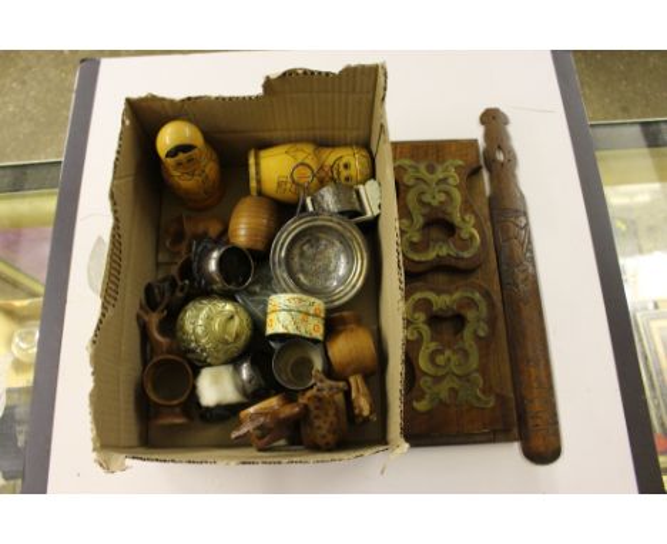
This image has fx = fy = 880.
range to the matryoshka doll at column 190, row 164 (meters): 0.927
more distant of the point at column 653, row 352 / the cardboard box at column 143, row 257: point at column 653, row 352
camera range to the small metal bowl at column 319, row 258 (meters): 0.953
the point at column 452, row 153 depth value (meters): 1.018
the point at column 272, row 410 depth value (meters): 0.845
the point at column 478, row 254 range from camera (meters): 0.965
